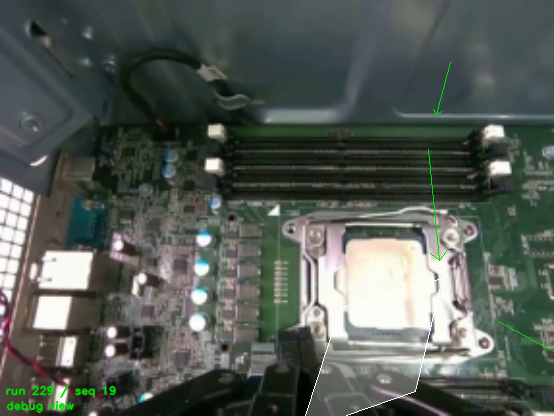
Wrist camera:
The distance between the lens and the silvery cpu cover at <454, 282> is 168 mm.
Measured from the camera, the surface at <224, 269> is 179 mm away.
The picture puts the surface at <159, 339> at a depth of 170 mm.
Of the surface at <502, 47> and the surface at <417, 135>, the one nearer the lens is the surface at <502, 47>.
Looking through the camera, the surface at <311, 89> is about 176 mm away.
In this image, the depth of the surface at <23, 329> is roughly 146 mm.
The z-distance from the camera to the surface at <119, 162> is 198 mm.
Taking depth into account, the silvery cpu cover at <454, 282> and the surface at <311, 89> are 120 mm apart.
